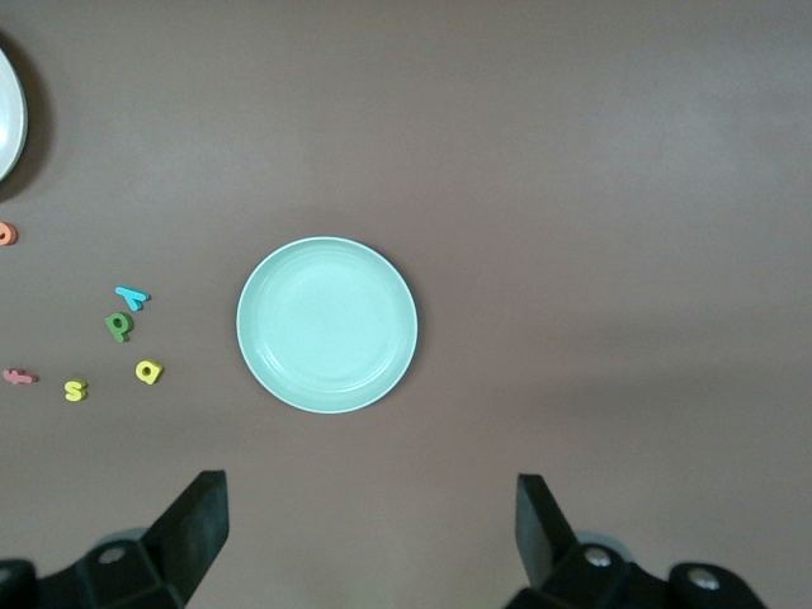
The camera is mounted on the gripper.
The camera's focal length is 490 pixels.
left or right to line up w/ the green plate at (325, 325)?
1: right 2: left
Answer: 2
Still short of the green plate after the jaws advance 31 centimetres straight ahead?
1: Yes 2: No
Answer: 1
